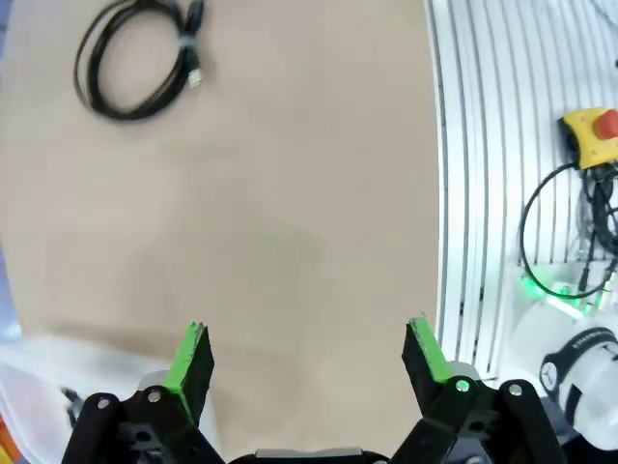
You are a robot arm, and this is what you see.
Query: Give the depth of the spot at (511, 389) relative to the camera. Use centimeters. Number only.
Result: 8.9
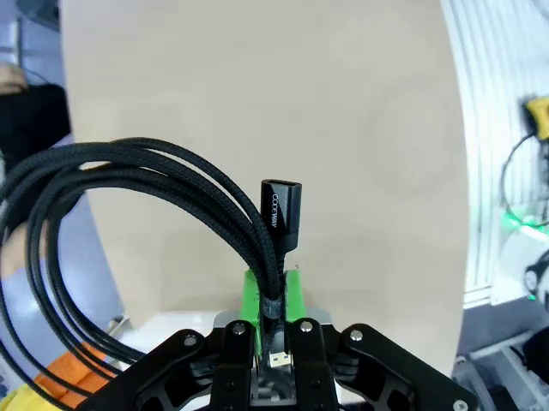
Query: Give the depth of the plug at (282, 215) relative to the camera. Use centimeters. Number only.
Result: 13.1
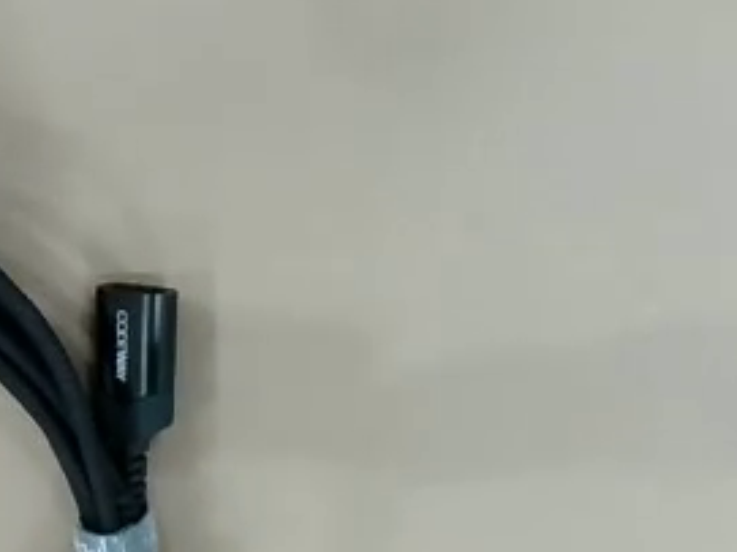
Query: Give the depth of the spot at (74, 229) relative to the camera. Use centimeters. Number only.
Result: 20.5
